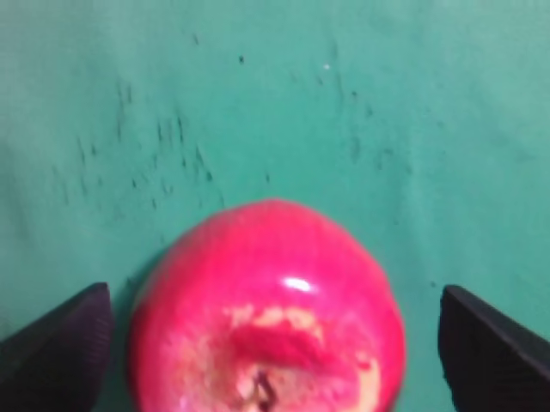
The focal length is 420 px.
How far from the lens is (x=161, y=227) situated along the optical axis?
147 millimetres

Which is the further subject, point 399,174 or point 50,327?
point 399,174

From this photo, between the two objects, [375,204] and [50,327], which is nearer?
[50,327]

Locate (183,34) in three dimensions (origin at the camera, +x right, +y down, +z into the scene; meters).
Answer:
(-0.029, -0.053, 0.137)

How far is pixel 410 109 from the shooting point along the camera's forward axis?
0.474 ft

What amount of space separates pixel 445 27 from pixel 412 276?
0.283 ft

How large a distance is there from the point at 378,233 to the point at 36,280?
12.1 cm

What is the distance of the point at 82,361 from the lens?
10.2 centimetres

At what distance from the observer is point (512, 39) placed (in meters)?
0.14

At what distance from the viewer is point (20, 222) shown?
0.14 metres

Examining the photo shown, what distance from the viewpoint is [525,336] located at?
0.09m

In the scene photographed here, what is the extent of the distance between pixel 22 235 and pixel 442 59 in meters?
0.15

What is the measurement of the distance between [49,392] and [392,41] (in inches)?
5.35

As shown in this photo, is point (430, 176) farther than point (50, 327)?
Yes

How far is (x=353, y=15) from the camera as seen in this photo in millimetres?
138

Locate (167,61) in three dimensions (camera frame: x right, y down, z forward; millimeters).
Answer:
(-35, -45, 138)

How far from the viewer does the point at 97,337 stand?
0.11 meters

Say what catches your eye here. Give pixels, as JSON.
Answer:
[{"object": "apple", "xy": [268, 300]}]
